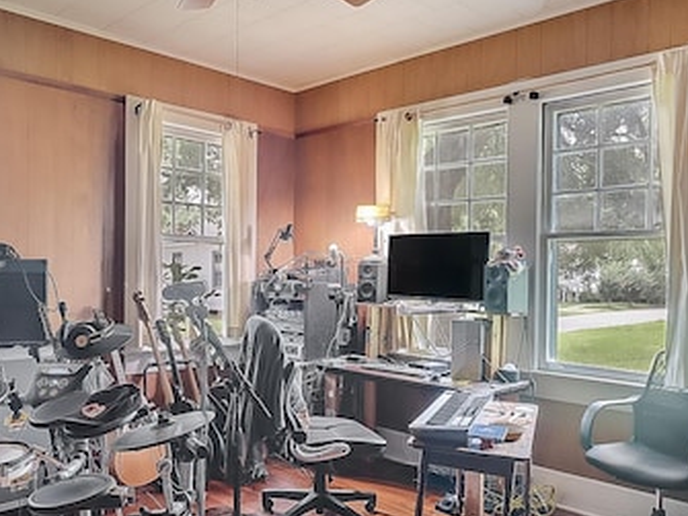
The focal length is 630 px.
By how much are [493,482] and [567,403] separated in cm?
64

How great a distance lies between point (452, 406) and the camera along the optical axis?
2.95 m

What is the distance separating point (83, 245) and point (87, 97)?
97 centimetres

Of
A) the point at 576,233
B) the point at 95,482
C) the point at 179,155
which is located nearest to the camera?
the point at 95,482

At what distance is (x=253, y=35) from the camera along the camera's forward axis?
14.0 feet

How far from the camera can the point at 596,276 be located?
391cm

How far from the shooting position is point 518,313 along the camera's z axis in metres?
3.87

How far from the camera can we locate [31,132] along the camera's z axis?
381 centimetres

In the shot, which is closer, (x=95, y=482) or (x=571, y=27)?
(x=95, y=482)

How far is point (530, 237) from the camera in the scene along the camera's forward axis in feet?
13.3

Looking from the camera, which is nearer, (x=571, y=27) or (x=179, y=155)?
(x=571, y=27)

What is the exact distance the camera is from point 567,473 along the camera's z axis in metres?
3.77

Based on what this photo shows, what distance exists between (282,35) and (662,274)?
274 cm

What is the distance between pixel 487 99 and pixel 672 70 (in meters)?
1.08

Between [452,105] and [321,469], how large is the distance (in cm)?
255

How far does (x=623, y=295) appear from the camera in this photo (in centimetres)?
381

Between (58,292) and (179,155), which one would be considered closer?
(58,292)

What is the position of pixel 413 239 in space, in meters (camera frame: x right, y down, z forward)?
(0.44, -0.11, 4.23)

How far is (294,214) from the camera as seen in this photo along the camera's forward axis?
17.8ft

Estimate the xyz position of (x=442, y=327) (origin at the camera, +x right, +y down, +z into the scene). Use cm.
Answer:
(67, 49, 446)

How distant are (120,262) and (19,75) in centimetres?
129

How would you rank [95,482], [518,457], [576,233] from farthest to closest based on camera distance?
[576,233] > [518,457] > [95,482]

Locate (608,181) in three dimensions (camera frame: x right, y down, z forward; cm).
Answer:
(151, -43, 386)
